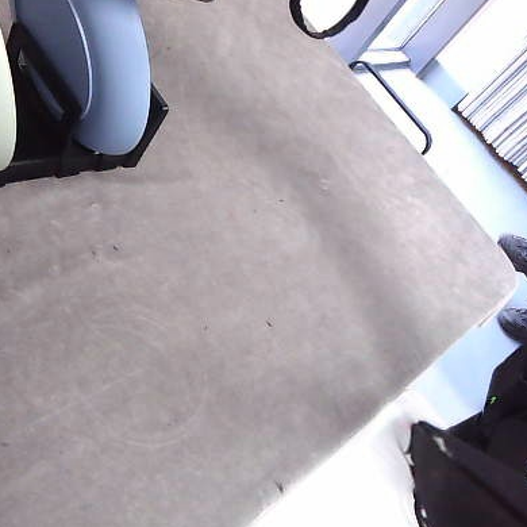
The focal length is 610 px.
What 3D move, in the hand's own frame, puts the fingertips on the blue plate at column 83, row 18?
8.2 cm to the left / 10.3 cm up / 36.5 cm forward.

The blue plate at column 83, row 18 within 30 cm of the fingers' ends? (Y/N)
N.

